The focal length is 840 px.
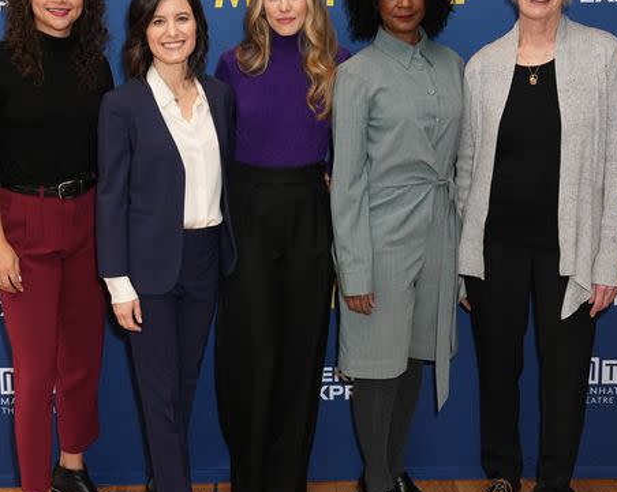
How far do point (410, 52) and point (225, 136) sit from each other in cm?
55

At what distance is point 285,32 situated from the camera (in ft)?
7.44

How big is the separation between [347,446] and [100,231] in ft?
4.24

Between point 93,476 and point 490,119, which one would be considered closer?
point 490,119

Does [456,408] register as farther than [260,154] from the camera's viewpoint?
Yes

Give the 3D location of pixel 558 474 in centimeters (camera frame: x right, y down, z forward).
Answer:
(75, 69, 255)

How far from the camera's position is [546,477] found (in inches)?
102

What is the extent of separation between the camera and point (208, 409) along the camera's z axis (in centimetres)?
295

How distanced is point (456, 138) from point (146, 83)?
867mm

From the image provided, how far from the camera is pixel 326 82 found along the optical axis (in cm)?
231

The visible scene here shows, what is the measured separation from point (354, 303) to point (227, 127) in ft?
1.98

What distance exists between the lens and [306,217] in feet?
7.82

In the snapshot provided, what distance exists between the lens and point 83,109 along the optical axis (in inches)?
88.3

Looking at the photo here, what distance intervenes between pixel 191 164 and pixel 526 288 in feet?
3.36

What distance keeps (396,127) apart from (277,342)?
2.42ft

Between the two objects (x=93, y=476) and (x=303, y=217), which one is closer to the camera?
(x=303, y=217)

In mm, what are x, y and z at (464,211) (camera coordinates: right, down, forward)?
(457, -100, 2470)

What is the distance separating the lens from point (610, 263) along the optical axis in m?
2.34

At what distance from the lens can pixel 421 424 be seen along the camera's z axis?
9.81 feet

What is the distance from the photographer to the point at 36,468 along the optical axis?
235cm

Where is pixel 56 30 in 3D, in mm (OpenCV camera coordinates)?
(-665, -569, 2216)
